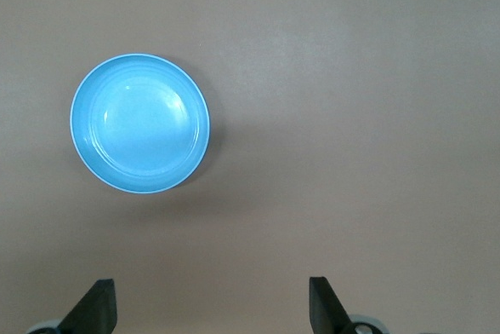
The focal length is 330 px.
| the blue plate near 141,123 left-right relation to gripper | Left |
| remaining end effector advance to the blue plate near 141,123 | 33.1 centimeters |
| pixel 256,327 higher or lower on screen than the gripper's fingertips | Lower |
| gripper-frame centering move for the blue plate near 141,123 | Left: 12.3 centimeters, up: 8.0 centimeters |
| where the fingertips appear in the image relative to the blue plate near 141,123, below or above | Below |
